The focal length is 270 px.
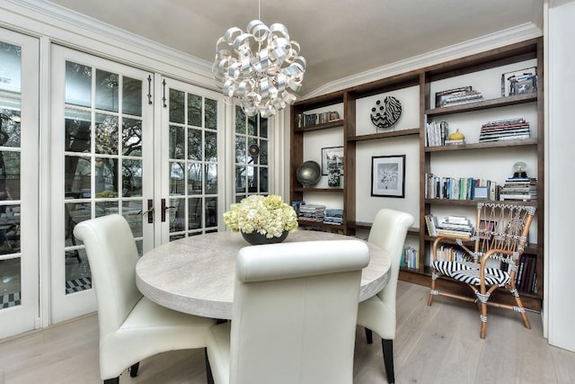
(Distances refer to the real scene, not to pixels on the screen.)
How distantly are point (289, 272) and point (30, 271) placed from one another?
246 cm

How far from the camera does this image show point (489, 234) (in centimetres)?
249

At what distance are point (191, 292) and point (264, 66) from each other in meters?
1.26

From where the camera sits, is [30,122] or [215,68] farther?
[30,122]

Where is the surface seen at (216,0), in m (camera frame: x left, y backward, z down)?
(0.54, -2.10, -1.47)

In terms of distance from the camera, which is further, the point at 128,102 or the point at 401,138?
the point at 401,138

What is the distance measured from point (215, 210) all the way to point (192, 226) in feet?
1.07

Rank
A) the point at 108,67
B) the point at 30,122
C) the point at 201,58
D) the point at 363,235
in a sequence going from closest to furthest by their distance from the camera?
1. the point at 30,122
2. the point at 108,67
3. the point at 201,58
4. the point at 363,235

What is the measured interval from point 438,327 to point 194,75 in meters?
3.38

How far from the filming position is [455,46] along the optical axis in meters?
2.79

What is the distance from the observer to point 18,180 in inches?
81.1

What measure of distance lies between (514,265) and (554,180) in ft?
2.36

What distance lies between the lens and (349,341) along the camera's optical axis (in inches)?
36.3

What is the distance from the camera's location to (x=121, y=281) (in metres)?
1.32

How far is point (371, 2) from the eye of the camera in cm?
214

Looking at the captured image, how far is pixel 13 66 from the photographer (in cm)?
205

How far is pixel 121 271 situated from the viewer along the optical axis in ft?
4.41

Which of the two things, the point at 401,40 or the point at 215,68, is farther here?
the point at 401,40

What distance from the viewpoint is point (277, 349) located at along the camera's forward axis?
0.81 m

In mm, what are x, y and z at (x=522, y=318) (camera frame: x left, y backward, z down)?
(-1930, -2246, 1041)

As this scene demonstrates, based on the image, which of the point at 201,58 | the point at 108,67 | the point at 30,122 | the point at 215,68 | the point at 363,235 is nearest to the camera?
the point at 215,68

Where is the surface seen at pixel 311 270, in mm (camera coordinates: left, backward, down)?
(-65, -745, 213)

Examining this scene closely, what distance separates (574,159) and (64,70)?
153 inches
